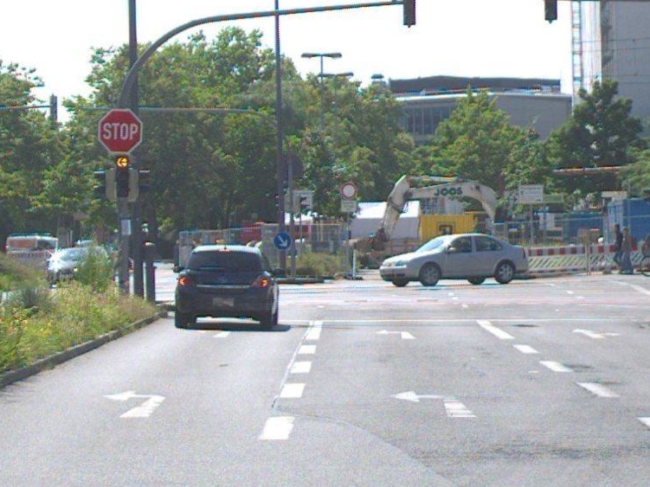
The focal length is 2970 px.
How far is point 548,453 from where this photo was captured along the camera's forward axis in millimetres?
21206

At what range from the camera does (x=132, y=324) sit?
45.1 m

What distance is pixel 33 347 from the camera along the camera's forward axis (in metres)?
31.1

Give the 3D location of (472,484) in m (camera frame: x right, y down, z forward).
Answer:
(0.92, 1.51, 18.59)

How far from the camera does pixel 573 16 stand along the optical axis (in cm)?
5867

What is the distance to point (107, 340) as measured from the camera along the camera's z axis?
40102 mm

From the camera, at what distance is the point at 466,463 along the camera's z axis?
20.0m

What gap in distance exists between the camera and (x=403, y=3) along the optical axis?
59708 mm

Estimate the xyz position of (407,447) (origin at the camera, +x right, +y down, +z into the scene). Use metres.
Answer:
(0.60, 1.48, 21.62)

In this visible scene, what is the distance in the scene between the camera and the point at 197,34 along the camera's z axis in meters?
60.0

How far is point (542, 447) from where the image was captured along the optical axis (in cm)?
2180

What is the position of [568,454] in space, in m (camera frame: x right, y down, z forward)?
(1.74, 1.50, 21.18)
